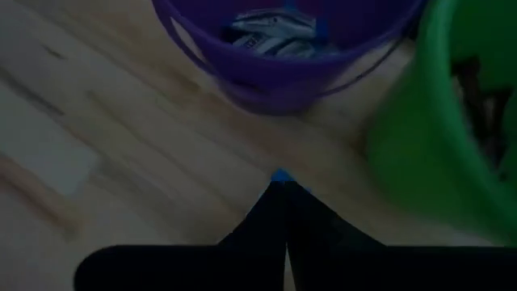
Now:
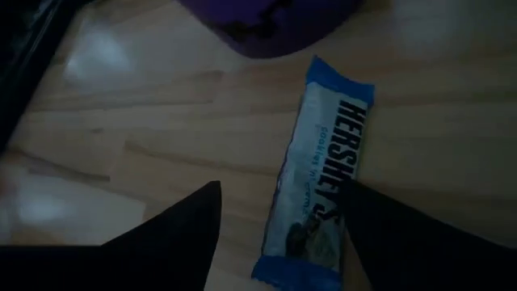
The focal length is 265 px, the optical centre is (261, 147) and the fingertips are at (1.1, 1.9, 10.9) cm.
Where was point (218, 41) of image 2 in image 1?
[198, 65]
